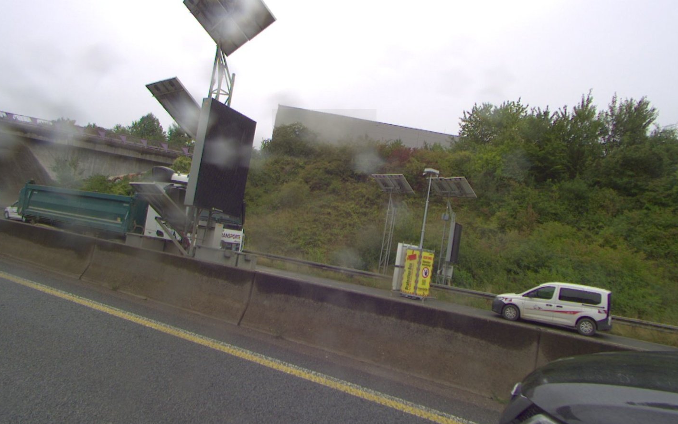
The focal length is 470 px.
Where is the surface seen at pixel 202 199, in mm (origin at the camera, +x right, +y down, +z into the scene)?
(-2625, -234, 9060)

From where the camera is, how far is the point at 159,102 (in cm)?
1069

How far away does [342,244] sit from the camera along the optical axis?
111 ft

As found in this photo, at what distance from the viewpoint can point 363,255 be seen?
95.7 feet

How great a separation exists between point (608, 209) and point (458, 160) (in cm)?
1302

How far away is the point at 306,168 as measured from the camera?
45.0m

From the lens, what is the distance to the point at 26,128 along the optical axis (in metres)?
50.0

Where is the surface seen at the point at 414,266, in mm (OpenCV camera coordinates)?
(3556, 2485, 22204)

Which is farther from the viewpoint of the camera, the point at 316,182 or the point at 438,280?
the point at 316,182

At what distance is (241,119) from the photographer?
32.3ft

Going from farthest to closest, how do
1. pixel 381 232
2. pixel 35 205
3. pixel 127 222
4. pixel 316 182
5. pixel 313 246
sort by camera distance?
pixel 316 182 > pixel 313 246 > pixel 381 232 > pixel 35 205 > pixel 127 222

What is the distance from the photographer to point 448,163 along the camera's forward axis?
3924cm

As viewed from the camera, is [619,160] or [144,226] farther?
[619,160]

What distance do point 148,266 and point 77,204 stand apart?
28.5 feet

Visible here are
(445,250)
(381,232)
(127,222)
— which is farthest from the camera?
(381,232)

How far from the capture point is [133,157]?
52.4m

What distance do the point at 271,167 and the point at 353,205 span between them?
11464 mm

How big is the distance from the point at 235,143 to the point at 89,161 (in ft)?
162

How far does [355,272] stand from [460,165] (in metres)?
18.3

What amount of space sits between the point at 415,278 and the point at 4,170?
55.6 metres

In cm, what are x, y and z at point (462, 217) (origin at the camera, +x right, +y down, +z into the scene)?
(893, 41, 3417)

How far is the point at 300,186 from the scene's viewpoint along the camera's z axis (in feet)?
135

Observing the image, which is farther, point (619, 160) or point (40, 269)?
point (619, 160)
